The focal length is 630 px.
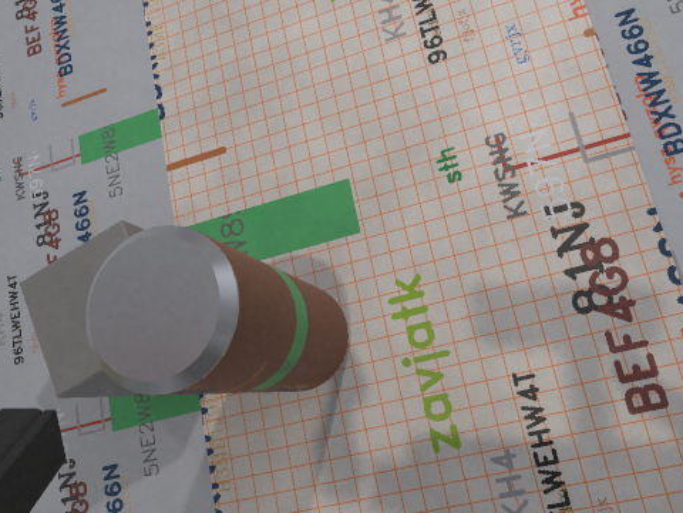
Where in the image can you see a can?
(208, 319)

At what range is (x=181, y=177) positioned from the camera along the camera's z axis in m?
0.36

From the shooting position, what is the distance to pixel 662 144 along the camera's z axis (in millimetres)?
291

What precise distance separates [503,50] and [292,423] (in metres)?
0.22

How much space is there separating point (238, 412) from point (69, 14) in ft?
0.90

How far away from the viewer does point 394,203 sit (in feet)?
1.05

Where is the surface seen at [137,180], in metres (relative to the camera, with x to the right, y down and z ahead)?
(-0.118, -0.044, 0.367)

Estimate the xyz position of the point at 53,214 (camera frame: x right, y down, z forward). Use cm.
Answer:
(-17.1, -2.5, 37.9)

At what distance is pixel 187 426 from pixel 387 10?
0.24 metres

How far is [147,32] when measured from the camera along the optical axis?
1.262ft

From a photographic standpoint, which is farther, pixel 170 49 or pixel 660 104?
pixel 170 49

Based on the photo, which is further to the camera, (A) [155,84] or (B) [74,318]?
(A) [155,84]

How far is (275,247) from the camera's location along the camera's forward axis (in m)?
0.33

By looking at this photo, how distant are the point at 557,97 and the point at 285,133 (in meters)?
0.14

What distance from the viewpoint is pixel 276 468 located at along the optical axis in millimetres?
311

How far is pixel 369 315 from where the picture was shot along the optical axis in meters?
0.31

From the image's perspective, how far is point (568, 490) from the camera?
0.27m
